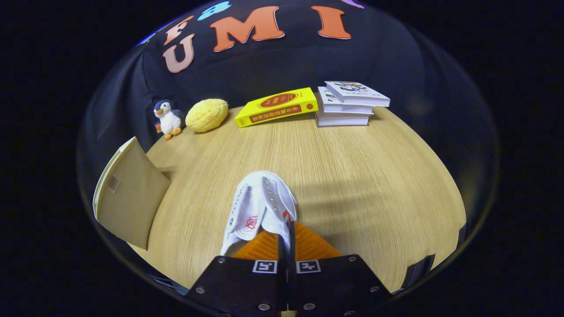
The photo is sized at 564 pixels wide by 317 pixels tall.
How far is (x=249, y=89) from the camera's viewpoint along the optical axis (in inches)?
24.23

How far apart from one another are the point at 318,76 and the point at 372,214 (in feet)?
2.137

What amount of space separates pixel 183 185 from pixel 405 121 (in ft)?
3.337

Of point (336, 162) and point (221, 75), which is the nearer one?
point (336, 162)

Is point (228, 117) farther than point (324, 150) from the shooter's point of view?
Yes

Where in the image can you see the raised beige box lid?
[128,198]

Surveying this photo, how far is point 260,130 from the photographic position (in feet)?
1.336

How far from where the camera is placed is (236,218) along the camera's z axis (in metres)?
0.134

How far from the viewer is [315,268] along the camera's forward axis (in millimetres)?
61

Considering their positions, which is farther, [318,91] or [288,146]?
[318,91]

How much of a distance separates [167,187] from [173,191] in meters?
0.036

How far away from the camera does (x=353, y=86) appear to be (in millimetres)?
400

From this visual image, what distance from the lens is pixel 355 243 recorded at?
157 millimetres

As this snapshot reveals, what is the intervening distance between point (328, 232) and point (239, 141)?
1.085 ft

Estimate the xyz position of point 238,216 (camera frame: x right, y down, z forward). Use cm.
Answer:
(-5.1, 6.2, 13.6)

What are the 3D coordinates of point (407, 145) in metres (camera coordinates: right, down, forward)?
(0.307, -0.055, 0.270)

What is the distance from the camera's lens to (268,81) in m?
0.580

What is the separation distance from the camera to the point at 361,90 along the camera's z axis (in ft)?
1.186
